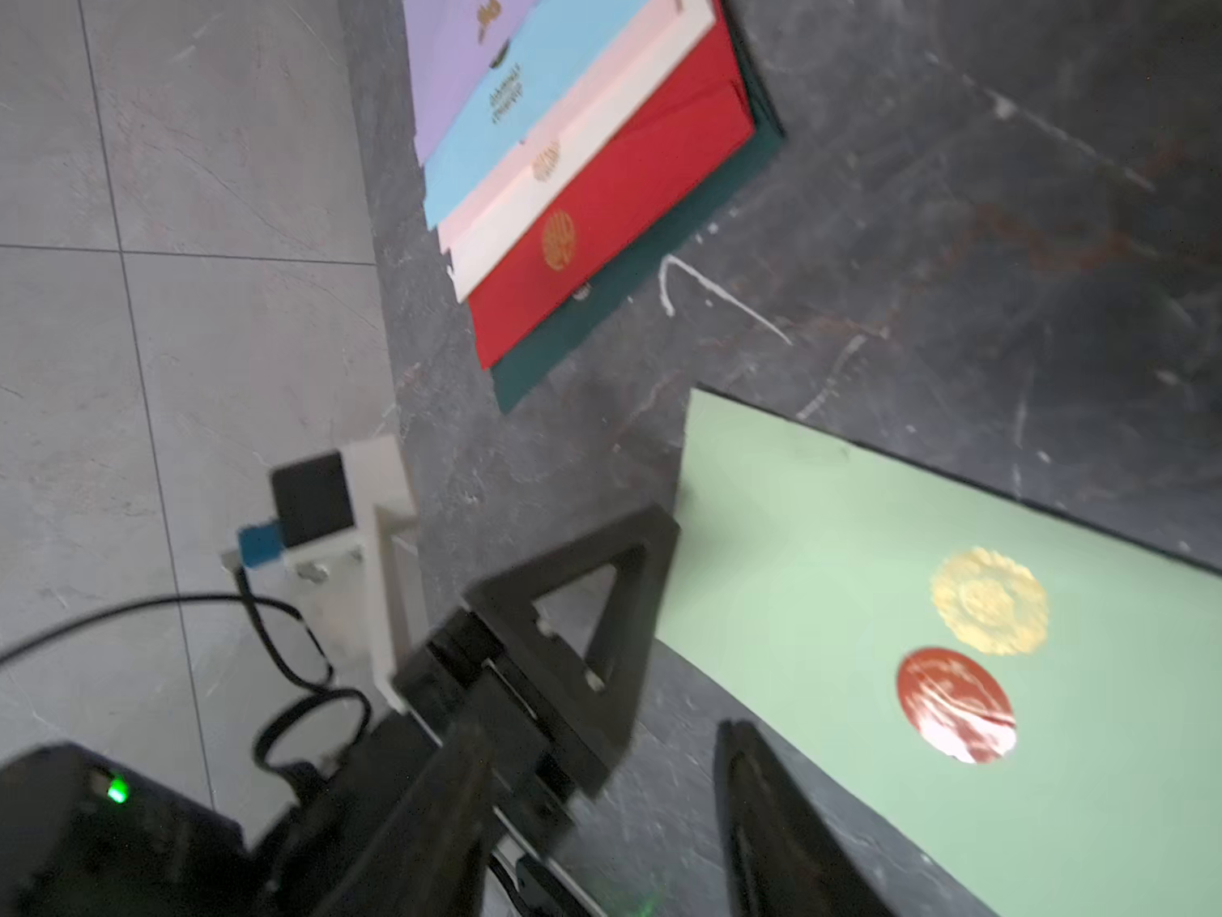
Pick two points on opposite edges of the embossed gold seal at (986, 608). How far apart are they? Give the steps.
True span ≈ 2.6 cm
Opposite edges: (954, 636), (1030, 571)
Apparent span = √((1030 - 954)² + (636 - 571)²) = 100 px
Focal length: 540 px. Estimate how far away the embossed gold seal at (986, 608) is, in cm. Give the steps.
Depth = focal length × true span / apparent span = 540 × 2.6 / 100 = 14.0 cm
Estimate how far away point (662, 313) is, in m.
0.225
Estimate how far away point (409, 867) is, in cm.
6.5
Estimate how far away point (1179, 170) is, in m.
0.110
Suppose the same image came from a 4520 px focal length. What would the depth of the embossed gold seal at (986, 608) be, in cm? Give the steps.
Depth = focal length × true span / apparent span = 4520 × 2.6 / 100 = 117.5 cm
